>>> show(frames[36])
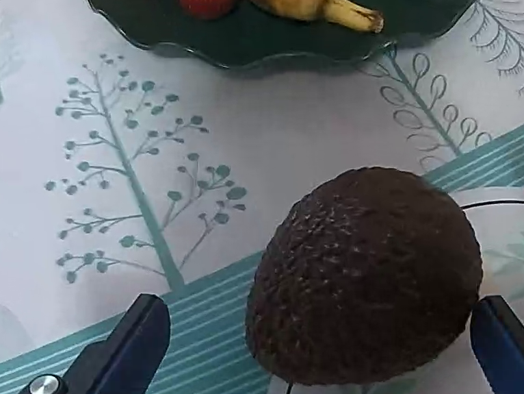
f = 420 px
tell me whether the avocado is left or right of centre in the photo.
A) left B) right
B) right
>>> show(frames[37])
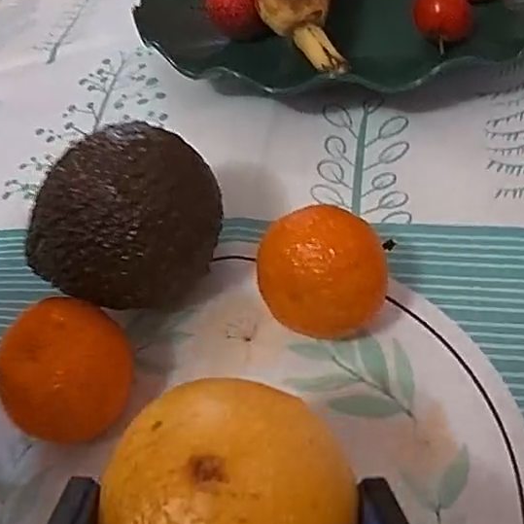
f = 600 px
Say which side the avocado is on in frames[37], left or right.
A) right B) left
B) left
